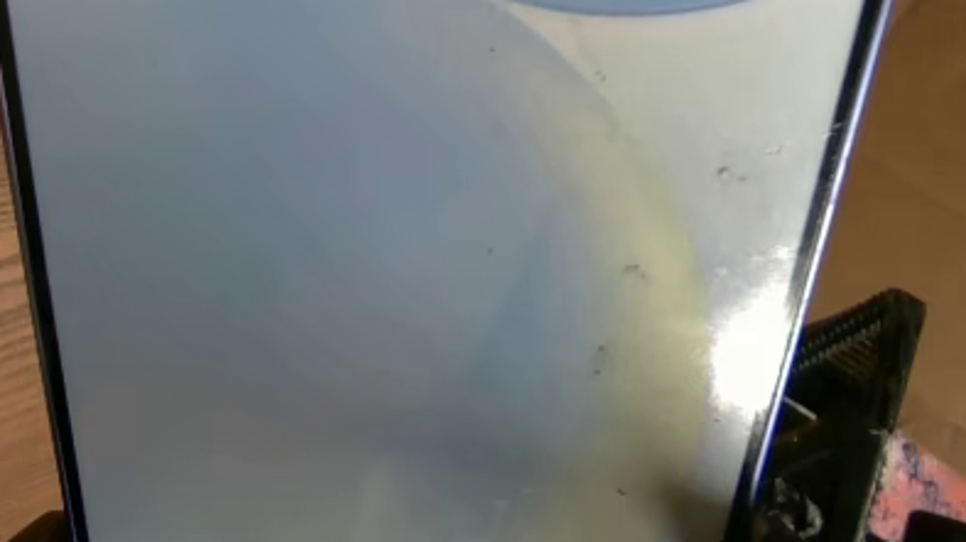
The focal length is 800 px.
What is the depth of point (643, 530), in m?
0.093
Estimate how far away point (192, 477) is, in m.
0.089
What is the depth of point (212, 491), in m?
0.090
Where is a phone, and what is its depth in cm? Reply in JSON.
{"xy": [432, 79], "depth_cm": 7.3}
